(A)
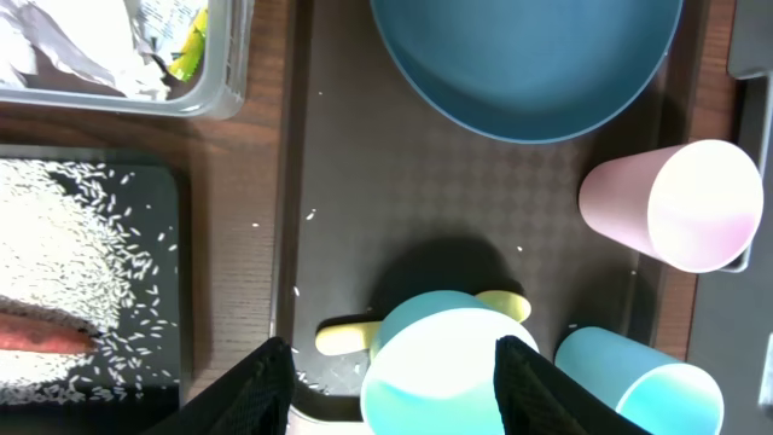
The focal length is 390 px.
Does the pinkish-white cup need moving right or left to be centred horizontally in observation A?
left
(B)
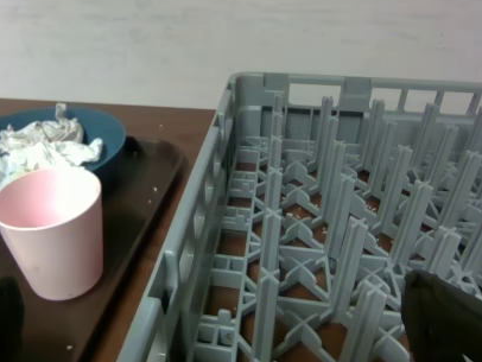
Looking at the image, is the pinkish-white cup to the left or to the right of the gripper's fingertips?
left
